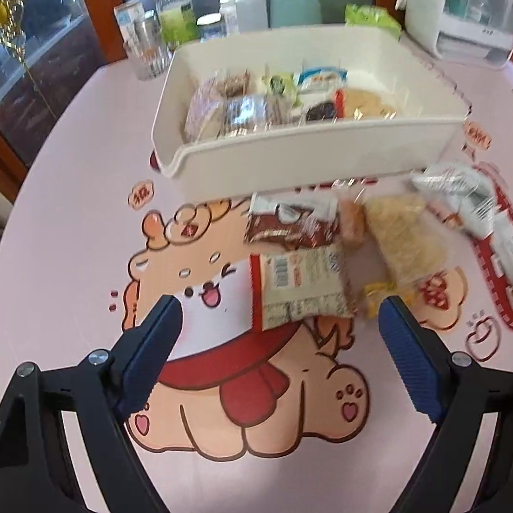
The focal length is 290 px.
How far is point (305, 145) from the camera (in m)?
0.240
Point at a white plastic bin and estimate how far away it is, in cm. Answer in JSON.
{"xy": [284, 156], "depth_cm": 25.0}
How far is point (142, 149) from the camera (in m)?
0.356
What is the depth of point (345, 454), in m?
0.164
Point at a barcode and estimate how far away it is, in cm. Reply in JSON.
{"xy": [279, 262], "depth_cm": 24.2}
